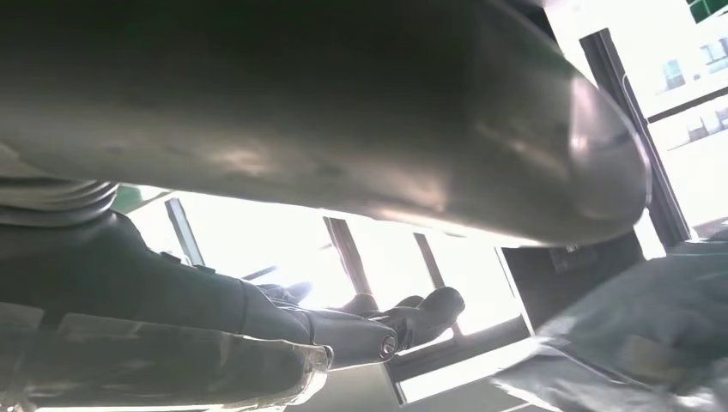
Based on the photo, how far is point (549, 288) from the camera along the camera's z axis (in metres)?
0.381

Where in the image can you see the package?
[636,344]
